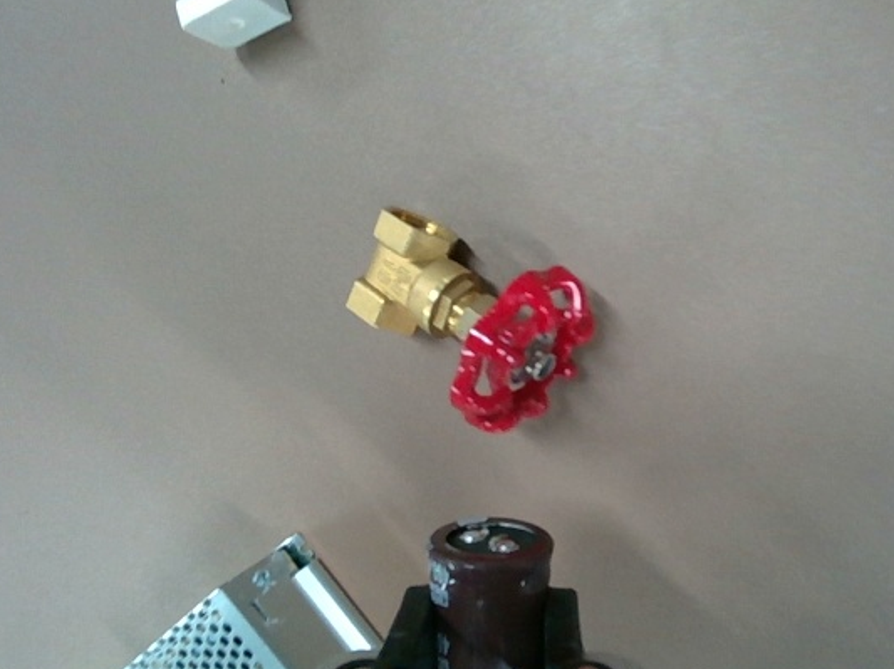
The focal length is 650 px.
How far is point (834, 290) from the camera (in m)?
0.184
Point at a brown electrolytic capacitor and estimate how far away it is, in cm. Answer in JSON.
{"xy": [488, 564], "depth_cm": 14.4}
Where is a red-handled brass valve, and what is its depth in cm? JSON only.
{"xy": [519, 336], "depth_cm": 16.9}
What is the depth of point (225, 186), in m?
0.233
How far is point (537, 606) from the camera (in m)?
0.150
